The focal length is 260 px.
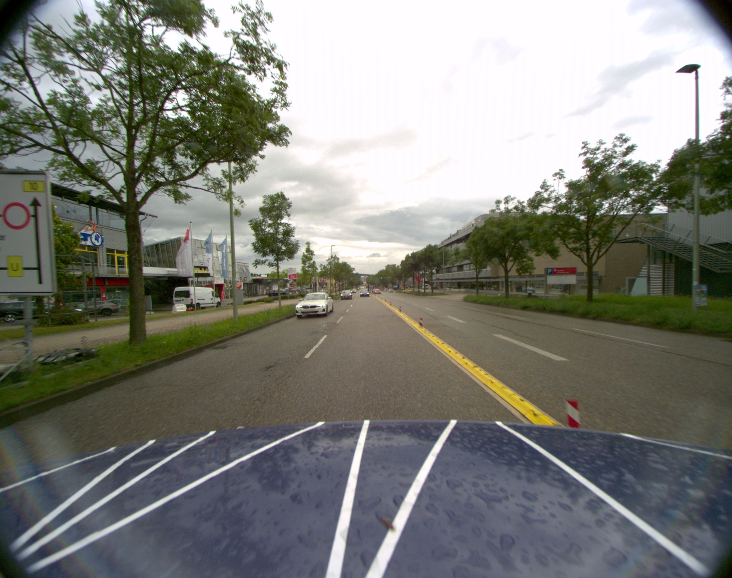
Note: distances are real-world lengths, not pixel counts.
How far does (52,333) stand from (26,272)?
853 cm

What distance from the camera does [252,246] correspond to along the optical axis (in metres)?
15.1

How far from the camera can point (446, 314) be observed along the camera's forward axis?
48.6 ft

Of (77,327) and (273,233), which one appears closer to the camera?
(77,327)

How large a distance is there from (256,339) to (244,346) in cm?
103

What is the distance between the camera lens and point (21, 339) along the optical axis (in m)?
8.52

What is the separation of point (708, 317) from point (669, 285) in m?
20.4

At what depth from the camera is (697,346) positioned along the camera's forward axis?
22.2 feet

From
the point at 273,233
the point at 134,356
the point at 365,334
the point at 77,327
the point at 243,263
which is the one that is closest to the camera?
the point at 134,356

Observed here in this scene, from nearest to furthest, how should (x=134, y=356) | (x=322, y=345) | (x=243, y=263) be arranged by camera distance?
(x=134, y=356)
(x=322, y=345)
(x=243, y=263)

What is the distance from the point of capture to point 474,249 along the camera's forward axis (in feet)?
97.7

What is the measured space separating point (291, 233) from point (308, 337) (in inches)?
349

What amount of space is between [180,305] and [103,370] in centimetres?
2172

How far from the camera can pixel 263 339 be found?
9281 millimetres

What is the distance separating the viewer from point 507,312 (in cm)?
1613

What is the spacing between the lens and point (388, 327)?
418 inches

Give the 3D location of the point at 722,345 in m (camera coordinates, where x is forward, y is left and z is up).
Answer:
(7.09, -9.80, -1.46)

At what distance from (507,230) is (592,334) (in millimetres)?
15545

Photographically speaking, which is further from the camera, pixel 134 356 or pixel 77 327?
pixel 77 327

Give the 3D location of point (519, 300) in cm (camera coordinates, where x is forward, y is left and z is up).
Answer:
(2070, -1222, -70)

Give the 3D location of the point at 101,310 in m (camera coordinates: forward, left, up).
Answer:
(23.03, 23.87, -1.68)

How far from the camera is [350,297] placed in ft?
137

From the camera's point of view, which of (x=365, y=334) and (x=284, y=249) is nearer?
(x=365, y=334)
